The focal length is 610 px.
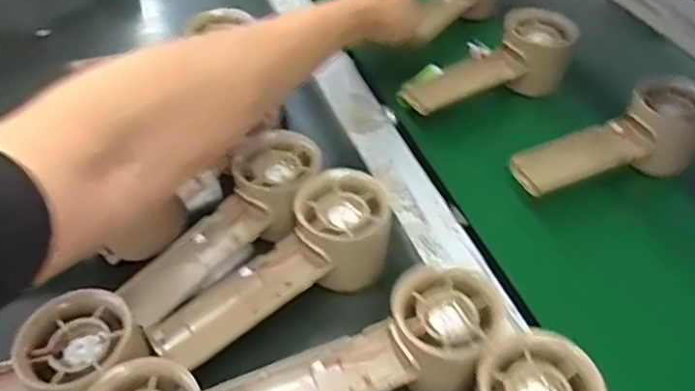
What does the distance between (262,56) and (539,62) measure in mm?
266

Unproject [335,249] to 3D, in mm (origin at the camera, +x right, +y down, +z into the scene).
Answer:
(-7, 32, 358)

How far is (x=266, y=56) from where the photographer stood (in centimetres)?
35.2

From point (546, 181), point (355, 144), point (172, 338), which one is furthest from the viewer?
point (355, 144)

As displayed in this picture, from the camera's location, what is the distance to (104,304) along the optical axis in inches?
12.89

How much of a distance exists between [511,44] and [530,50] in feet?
0.075

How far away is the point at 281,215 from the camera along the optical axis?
389 millimetres

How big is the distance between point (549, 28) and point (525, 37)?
23mm

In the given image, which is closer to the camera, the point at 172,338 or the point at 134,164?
the point at 134,164

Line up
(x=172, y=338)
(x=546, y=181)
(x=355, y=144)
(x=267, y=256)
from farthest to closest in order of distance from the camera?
(x=355, y=144)
(x=546, y=181)
(x=267, y=256)
(x=172, y=338)

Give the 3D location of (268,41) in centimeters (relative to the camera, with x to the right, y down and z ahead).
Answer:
(-4.7, -9.1, 35.9)

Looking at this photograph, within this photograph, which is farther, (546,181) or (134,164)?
(546,181)

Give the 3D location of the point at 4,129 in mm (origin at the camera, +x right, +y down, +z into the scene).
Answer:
(-137, -26, 244)

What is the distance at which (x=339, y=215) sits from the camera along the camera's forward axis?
0.373m

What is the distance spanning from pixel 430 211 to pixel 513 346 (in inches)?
5.74

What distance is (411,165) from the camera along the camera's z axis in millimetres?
472

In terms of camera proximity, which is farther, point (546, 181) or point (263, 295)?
point (546, 181)

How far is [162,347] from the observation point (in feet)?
1.099

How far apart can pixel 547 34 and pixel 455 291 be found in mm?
291

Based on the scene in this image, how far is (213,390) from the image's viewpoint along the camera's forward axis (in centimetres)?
31.2

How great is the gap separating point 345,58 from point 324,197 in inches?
9.76

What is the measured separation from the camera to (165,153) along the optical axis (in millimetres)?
304

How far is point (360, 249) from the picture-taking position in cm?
36.4
